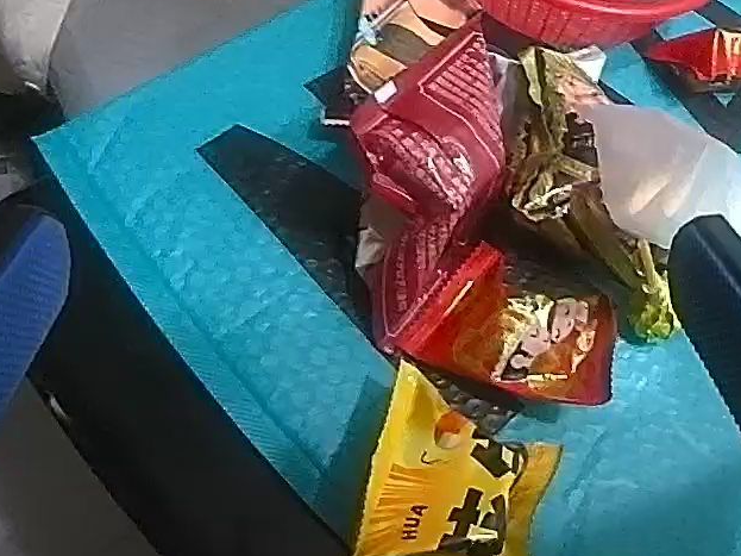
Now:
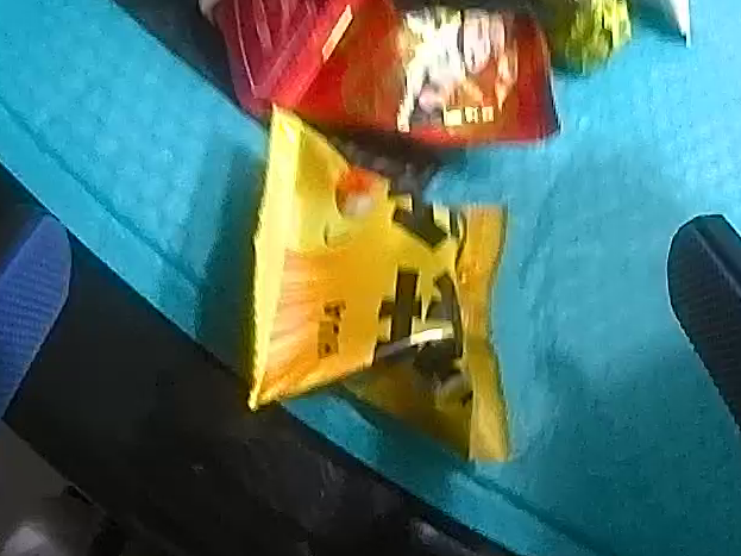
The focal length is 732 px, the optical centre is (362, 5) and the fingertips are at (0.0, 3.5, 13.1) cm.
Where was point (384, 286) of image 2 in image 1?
[456, 499]
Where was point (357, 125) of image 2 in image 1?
[461, 374]
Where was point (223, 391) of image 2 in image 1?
[329, 549]
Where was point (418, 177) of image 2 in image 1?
[501, 416]
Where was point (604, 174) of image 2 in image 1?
[649, 425]
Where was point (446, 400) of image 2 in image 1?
out of view
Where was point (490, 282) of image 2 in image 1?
[537, 501]
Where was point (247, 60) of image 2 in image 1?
[386, 314]
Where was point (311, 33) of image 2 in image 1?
[438, 294]
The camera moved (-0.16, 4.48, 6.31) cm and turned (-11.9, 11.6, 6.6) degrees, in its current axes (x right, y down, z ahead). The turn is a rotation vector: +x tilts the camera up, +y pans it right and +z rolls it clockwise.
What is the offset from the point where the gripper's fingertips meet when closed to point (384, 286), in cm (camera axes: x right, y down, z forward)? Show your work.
In image 1: (456, 499)
Lens distortion: too large to triangulate
Depth ≈ 14.5 cm
Right of the camera ≈ 0.4 cm
Down from the camera ≈ 5.9 cm
From the fingertips = (right, down, depth) − fingertips = (0.4, 5.9, 14.5) − (0.0, 3.5, 13.1) = (0.4, 2.4, 1.4) cm
Between the fingers? no
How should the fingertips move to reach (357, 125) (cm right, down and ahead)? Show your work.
In image 1: (461, 374)
Lens distortion: too large to triangulate
Depth ≈ 19.8 cm
Right of the camera = (x − centre x) × depth ÷ focal length = (357 − 362) × 19.8 ÷ 732 = -0.1 cm
Down from the camera = (y − centre y) × depth ÷ focal length = (125 − 5) × 19.8 ÷ 732 = 3.2 cm
From the fingertips = (right, down, depth) − fingertips = (-0.1, 3.2, 19.8) − (0.0, 3.5, 13.1) = (-0.1, -0.3, 6.7) cm
Between the fingers? no
